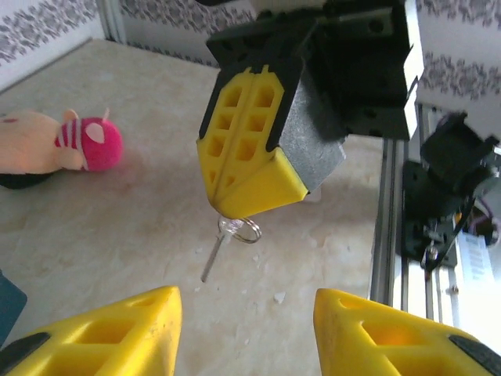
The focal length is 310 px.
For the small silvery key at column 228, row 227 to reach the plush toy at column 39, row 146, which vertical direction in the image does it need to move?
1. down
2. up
2

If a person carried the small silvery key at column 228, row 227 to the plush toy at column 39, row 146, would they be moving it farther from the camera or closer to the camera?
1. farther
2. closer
1

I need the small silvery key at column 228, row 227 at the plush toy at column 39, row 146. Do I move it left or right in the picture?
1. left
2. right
1

